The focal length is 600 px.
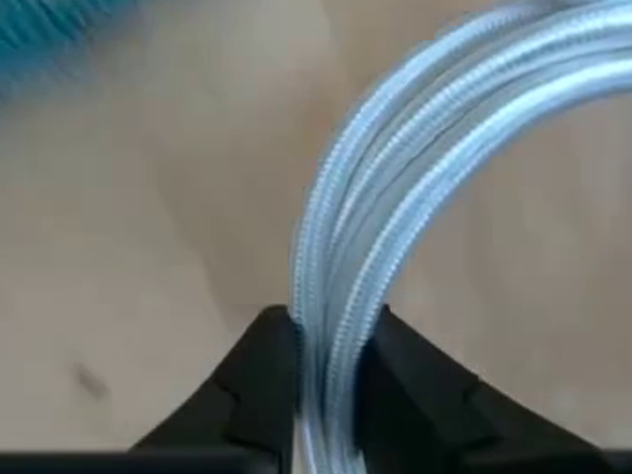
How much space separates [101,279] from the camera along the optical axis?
0.445ft

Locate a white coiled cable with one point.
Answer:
(535,97)

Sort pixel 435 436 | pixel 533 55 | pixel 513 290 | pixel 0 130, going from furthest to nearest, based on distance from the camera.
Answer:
pixel 513 290, pixel 0 130, pixel 533 55, pixel 435 436

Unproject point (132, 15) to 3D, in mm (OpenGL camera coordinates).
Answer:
(-39, 47, -122)

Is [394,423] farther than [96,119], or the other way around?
[96,119]

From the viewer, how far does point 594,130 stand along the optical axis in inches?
6.11

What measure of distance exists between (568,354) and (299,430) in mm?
106

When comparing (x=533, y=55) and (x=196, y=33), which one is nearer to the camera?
(x=533, y=55)

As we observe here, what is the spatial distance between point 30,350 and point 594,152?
0.489 ft

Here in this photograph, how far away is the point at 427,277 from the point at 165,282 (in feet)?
0.218

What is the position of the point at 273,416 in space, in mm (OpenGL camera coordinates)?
(-5, -20, -65)

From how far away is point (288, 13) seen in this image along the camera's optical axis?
130 millimetres

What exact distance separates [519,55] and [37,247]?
106mm

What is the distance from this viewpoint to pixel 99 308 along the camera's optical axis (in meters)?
0.137

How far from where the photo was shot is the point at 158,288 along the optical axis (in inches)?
5.49

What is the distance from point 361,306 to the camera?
3.62 inches

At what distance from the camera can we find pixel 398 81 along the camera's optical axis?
0.313ft

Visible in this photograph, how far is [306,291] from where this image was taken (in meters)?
0.096
